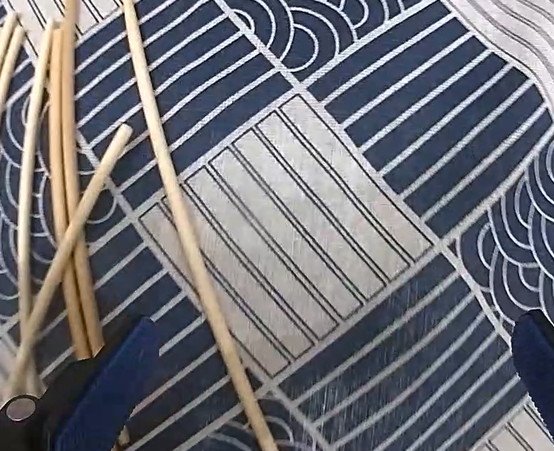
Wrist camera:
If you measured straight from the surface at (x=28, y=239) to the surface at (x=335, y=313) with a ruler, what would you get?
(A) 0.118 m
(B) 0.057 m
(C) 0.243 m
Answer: (A) 0.118 m
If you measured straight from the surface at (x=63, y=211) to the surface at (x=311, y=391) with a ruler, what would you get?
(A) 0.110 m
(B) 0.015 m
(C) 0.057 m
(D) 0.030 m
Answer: (A) 0.110 m
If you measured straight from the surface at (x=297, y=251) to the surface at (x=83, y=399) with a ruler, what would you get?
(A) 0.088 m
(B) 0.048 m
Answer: (A) 0.088 m
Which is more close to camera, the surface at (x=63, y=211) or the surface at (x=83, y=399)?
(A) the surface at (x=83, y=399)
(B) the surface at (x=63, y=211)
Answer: (A) the surface at (x=83, y=399)
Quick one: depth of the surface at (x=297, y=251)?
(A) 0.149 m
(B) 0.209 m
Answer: (A) 0.149 m
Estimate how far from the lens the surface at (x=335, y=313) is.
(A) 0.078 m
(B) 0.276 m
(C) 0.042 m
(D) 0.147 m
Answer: (D) 0.147 m
